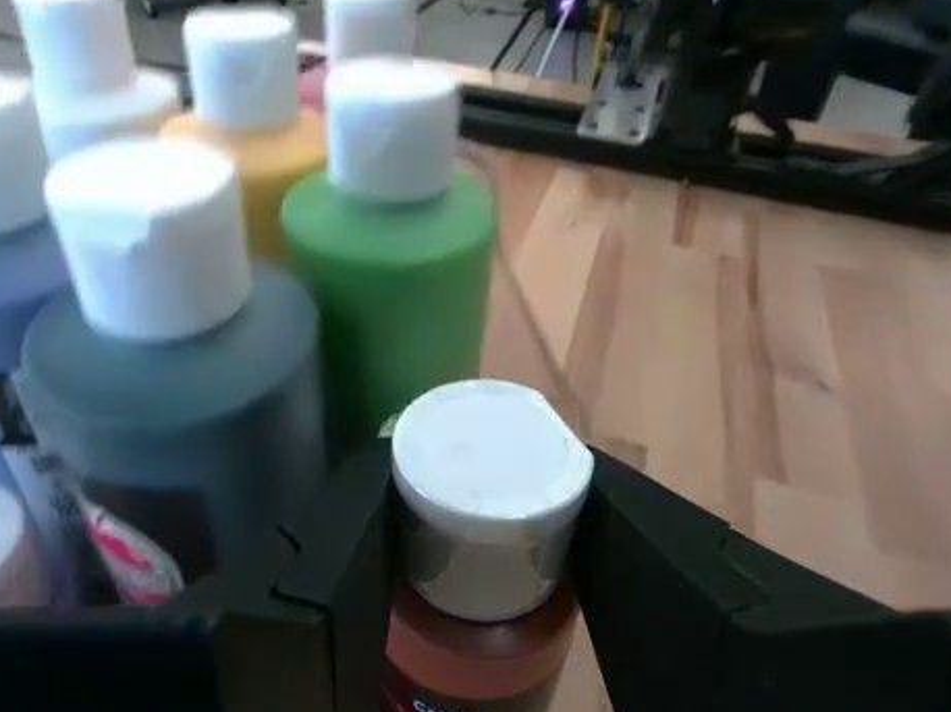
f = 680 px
If a tool must reach the white cap at (144, 194) from the side facing the brown paint bottle at (493, 461), is that right or left, from the camera's view?

Right

In the camera image, which way does the gripper travel when it goes straight from the brown paint bottle at (493, 461) over to the white cap at (144, 194): right or left?

Left

